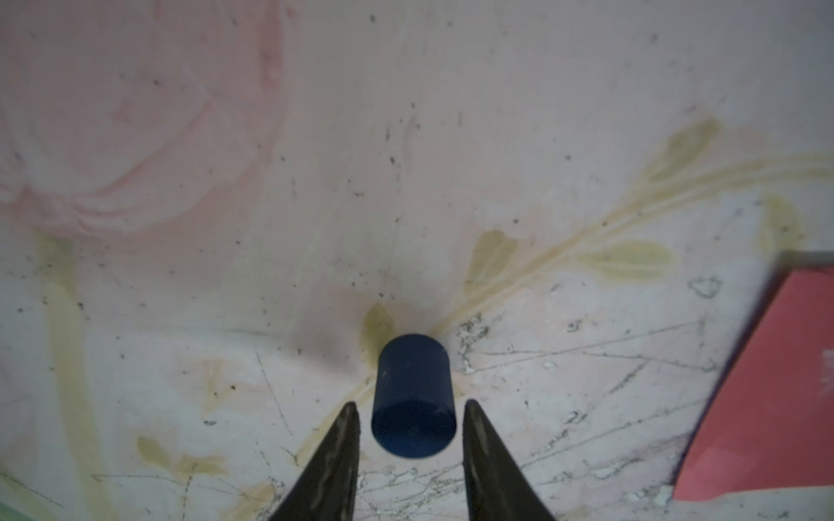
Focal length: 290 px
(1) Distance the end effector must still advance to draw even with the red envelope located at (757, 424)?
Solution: 1.1 centimeters
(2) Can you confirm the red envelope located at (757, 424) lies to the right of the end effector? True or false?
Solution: True
